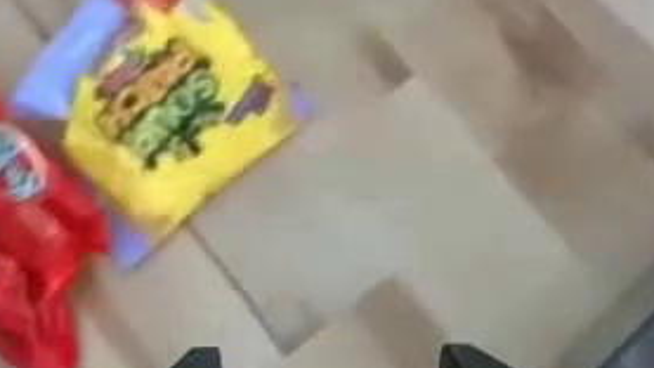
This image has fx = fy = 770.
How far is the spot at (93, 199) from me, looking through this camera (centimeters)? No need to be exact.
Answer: 24
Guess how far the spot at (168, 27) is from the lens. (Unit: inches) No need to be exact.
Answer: 10
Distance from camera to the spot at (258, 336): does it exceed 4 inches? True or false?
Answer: true
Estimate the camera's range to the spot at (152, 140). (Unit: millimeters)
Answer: 242
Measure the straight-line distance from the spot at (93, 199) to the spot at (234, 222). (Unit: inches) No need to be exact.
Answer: 2
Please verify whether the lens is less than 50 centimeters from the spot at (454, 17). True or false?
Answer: true
